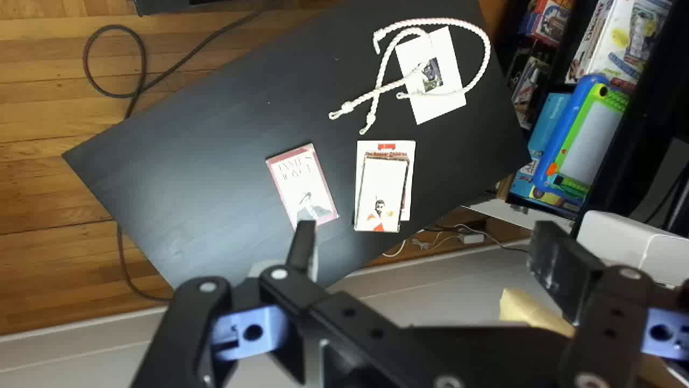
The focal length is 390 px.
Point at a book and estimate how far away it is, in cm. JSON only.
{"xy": [293, 166], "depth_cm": 86.3}
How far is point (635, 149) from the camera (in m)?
0.96
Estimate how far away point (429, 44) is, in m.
0.86
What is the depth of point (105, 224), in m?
1.25
